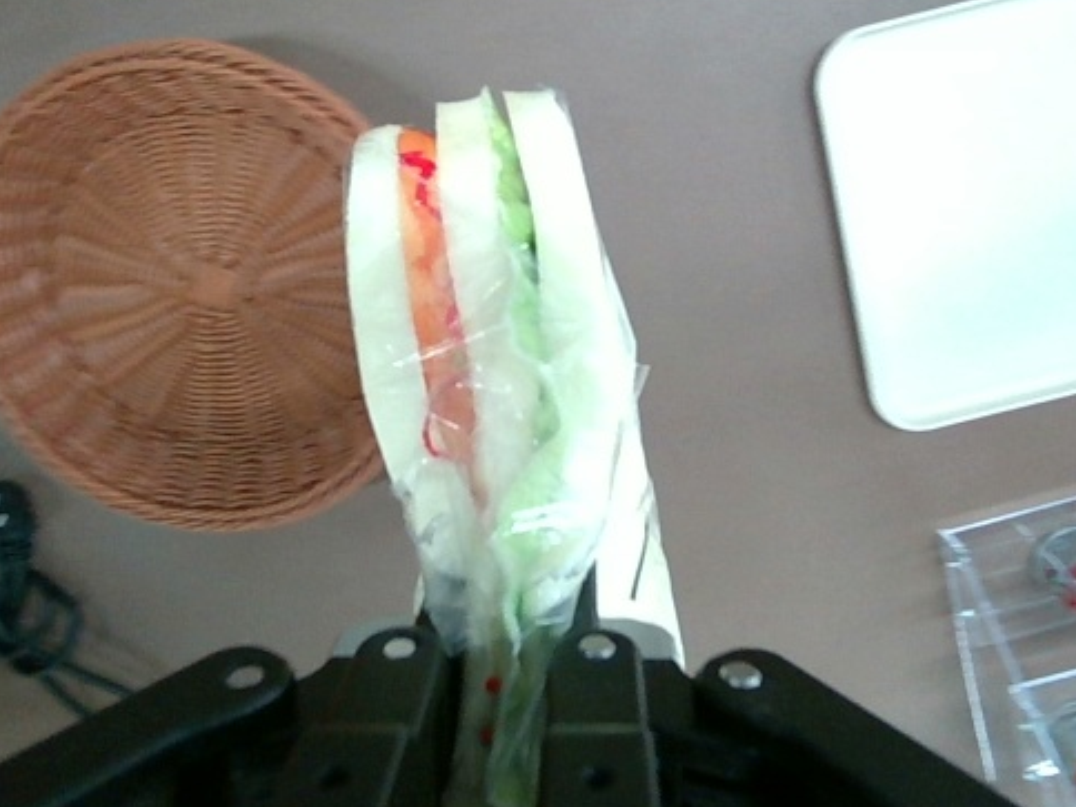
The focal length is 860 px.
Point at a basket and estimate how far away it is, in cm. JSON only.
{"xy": [138, 276], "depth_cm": 53.8}
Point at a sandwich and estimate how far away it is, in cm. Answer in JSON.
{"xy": [494, 376], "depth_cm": 13.4}
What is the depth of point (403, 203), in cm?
14.6
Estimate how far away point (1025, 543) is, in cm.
60.3
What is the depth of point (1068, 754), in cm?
49.8
